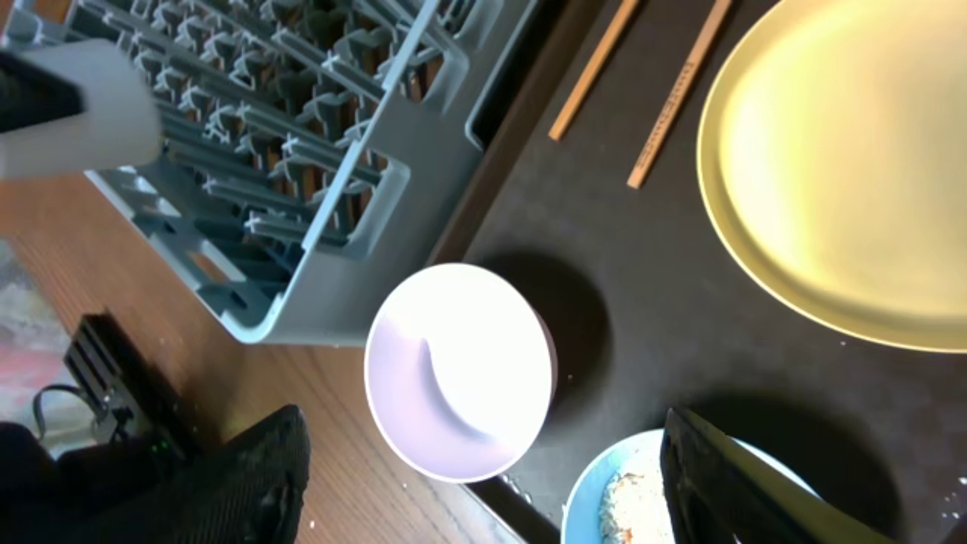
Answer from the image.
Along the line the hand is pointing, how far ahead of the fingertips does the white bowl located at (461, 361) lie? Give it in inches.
The white bowl located at (461, 361): 7.5 in.
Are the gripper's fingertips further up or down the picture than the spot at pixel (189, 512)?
In the picture, the gripper's fingertips appear further up.
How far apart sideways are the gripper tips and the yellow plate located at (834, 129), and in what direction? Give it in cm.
Roughly 17.4 cm right.
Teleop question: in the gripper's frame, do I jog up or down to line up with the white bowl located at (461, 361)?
In the tool frame, the vertical direction toward the white bowl located at (461, 361) is down.
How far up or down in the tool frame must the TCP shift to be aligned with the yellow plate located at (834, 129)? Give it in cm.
Go 3.5 cm up.
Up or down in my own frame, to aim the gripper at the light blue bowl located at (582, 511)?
The gripper should go down.
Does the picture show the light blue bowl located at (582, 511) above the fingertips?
No.
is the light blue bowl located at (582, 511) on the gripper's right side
yes
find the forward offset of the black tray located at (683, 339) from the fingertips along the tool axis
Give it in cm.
15.2 cm from the fingertips.
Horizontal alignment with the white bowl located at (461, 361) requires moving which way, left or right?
Confirmed: left.
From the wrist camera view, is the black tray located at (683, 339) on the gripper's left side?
no
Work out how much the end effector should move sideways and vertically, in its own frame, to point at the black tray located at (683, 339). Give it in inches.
The gripper should go 4.3 in right and 2.8 in down.
